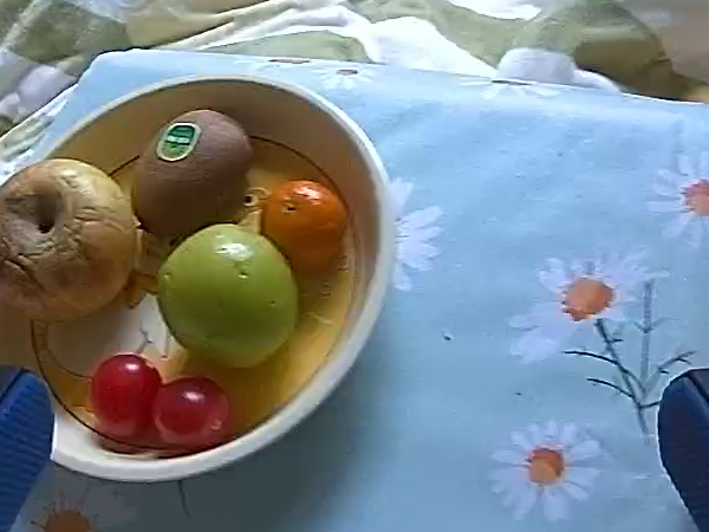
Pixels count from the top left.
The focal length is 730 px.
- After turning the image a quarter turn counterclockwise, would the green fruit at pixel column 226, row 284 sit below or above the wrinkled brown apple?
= above
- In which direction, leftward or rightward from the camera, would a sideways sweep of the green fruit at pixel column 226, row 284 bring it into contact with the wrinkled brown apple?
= leftward
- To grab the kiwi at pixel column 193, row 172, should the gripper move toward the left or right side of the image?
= left
